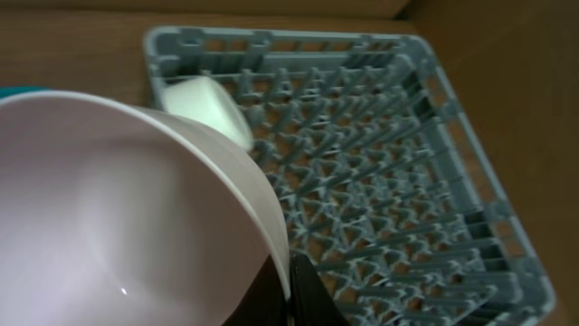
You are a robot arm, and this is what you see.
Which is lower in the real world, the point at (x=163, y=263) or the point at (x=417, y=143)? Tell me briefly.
It's the point at (x=417, y=143).
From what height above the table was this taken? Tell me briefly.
The camera is at 0.376 m.
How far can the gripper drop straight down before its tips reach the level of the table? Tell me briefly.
The tips are 0.282 m up.
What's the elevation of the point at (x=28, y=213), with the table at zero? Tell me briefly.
It's 0.229 m up.
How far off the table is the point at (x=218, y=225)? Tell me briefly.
Its height is 0.241 m.
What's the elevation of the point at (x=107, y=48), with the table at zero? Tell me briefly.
It's 0.000 m up.
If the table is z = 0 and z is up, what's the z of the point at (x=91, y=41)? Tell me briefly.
Its height is 0.000 m.
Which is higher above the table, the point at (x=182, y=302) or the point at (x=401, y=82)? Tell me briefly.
It's the point at (x=182, y=302).
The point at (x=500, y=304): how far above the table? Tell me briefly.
It's 0.035 m up.
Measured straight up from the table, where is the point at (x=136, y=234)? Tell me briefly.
It's 0.216 m up.
